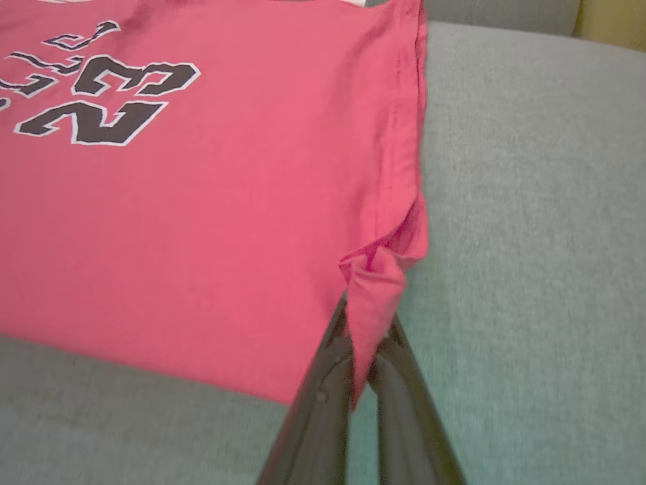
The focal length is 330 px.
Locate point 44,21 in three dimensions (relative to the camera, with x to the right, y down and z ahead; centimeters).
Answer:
(-21.2, -16.8, 27.6)

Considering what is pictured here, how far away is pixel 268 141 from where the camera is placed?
20.0 cm

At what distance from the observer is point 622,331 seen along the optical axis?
5.65 inches

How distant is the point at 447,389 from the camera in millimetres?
139

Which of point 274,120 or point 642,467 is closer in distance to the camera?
point 642,467

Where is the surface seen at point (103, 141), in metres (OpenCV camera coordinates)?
(-0.127, -0.058, 0.211)

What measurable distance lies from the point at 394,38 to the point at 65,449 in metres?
0.298

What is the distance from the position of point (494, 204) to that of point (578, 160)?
0.068 meters

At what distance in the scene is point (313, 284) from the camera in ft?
0.509

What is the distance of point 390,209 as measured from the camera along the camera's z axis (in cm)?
17.0

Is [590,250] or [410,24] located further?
[410,24]

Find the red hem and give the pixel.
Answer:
(377, 283)

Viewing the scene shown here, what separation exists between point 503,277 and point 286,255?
110 millimetres

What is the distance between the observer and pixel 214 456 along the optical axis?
0.138 meters

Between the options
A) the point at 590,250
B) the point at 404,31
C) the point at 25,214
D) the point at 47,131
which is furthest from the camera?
the point at 404,31

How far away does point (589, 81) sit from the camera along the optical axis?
224 millimetres

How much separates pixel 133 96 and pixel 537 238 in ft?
0.843

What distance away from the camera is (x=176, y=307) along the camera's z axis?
15.5 cm
